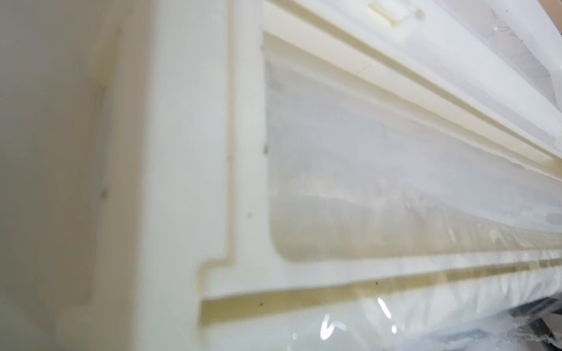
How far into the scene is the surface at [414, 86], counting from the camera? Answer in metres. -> 0.107 metres
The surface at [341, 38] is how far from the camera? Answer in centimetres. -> 9.4 centimetres
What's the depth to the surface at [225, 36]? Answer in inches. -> 2.8 inches
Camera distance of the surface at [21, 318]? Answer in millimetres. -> 104 millimetres
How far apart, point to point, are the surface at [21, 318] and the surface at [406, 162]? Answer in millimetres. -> 112 millimetres
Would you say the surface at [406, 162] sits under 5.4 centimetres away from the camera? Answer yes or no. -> no
